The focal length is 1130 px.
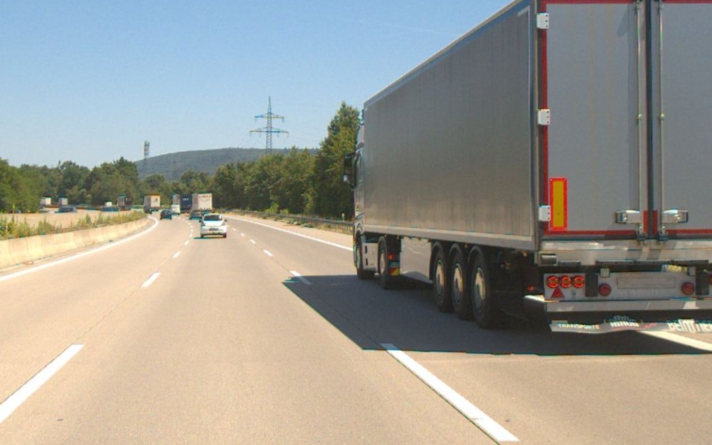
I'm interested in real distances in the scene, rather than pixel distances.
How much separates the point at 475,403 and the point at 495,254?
621 centimetres

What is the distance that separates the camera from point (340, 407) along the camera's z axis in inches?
351

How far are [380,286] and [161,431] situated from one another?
613 inches

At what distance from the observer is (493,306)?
15682 millimetres

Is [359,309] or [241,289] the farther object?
[241,289]

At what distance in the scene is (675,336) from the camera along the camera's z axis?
46.5 feet

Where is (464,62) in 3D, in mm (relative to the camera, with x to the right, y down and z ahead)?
(1552, -2189, 16539)

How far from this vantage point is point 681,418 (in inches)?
340

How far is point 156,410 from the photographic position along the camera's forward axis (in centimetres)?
866

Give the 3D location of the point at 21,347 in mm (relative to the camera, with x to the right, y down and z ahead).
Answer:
(-3872, 1382, 12858)

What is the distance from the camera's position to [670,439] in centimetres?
775

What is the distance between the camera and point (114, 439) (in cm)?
748

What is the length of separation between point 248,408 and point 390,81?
14525 mm

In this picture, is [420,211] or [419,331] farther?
[420,211]

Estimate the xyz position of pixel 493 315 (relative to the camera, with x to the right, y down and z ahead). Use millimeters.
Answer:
(1886, 1232, 15987)

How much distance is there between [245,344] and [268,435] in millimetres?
5505

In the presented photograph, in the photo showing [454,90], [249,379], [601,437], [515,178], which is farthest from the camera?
[454,90]

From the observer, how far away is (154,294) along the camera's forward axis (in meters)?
21.6

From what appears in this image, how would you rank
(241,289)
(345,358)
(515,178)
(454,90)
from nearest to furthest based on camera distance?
(345,358), (515,178), (454,90), (241,289)

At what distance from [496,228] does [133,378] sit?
6093 mm

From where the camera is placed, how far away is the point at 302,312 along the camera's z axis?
1742 cm

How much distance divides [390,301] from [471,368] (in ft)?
26.8

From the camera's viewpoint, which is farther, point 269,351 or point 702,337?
point 702,337
